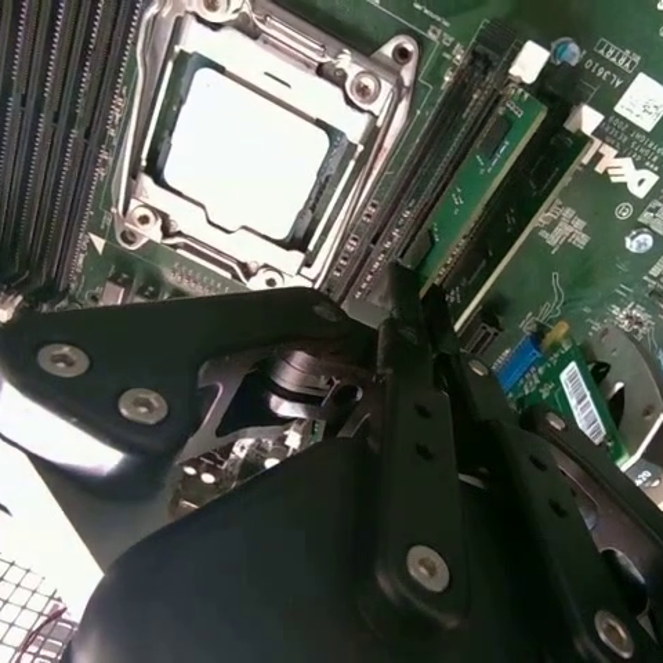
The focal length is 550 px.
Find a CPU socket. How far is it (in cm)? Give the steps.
Location: (275, 125)
Edges: (147, 118), (378, 173)
Apparent span = sqrt((378 - 147)^2 + (173 - 118)^2) = 237 px
Physical span ≈ 7.2 cm
Depth = focal length * physical span / apparent span = 550 * 7.2 / 237 = 16.7 cm
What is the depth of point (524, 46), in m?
0.134
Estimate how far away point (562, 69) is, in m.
0.151
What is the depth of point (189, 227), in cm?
18.0
